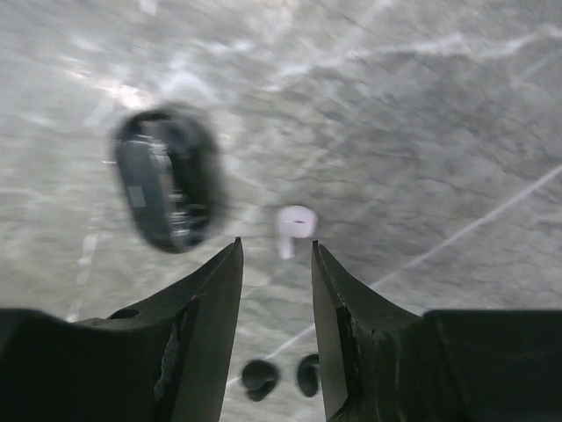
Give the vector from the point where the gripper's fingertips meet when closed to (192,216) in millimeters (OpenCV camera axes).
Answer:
(-36, -15, 3)

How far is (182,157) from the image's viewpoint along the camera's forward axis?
0.471 ft

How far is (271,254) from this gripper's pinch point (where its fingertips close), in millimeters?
34

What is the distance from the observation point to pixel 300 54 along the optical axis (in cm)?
14.3

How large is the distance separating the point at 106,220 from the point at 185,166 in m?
0.070

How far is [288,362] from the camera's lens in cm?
21.3

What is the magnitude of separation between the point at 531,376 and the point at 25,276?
0.823 feet

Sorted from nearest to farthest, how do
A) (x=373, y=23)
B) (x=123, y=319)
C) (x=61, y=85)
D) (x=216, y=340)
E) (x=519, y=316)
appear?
1. (x=519, y=316)
2. (x=123, y=319)
3. (x=216, y=340)
4. (x=373, y=23)
5. (x=61, y=85)

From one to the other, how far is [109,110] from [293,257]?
4.49 inches

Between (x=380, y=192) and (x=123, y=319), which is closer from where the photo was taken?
(x=123, y=319)

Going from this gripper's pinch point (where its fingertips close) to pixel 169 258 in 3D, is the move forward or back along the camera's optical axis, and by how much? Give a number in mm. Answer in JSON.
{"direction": "forward", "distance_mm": 41}

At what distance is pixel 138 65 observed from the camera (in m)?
0.150

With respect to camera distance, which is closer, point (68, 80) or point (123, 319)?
point (123, 319)

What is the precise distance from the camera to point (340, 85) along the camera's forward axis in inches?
5.76

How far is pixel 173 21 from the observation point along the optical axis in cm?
14.2

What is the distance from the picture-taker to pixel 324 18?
0.137 m

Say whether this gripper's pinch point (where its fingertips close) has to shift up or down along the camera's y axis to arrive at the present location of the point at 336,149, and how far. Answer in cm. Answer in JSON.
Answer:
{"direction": "up", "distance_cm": 4.6}

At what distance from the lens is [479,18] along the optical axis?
0.432 feet

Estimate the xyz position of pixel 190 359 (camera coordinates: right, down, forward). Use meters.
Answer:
(-0.021, 0.033, 0.076)

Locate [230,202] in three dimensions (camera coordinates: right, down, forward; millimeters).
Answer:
(-28, -3, 173)

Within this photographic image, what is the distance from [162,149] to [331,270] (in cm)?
8.3

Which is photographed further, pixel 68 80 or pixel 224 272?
pixel 68 80

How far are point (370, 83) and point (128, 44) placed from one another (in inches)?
4.12

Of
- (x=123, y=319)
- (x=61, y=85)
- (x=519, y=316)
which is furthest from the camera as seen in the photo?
(x=61, y=85)

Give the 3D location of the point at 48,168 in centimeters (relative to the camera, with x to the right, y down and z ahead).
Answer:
(-12.2, -2.1, 17.4)

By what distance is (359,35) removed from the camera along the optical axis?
0.138m
